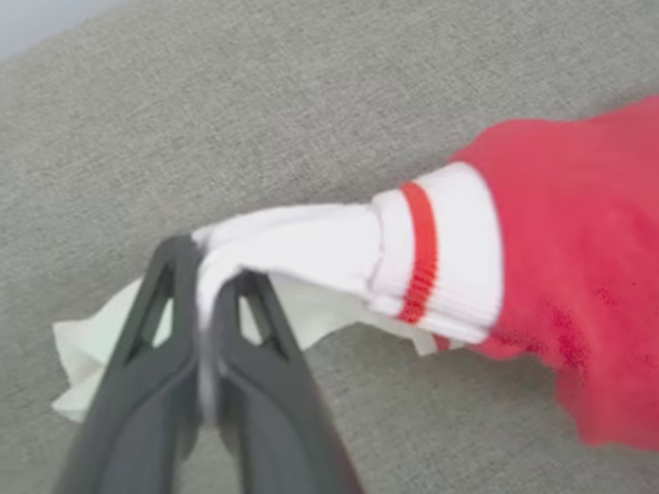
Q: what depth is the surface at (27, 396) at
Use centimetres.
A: 25.0
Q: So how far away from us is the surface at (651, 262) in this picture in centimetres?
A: 19.3
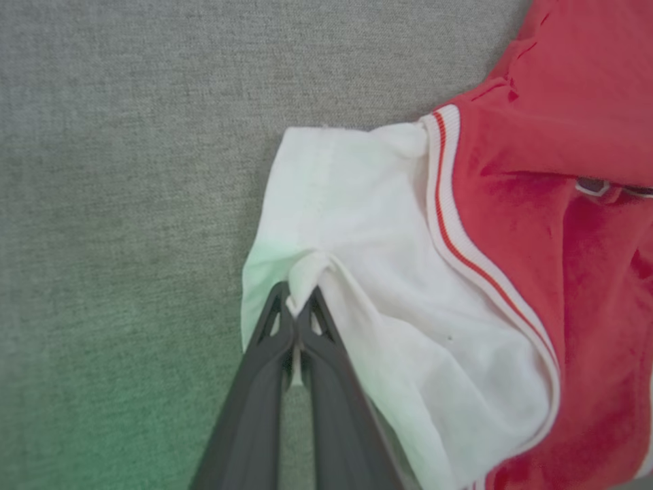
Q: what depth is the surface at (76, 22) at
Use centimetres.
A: 12.0
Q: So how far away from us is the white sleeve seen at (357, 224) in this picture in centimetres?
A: 12.4
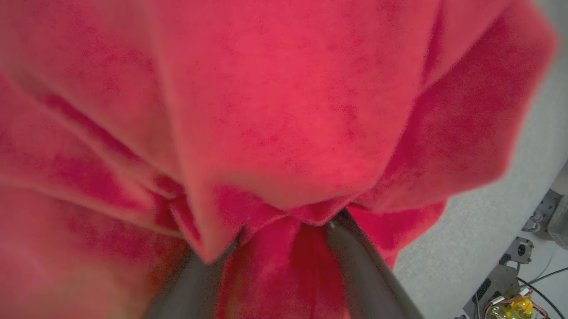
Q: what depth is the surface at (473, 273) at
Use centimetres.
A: 16.5
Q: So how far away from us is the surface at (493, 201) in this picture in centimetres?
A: 15.6
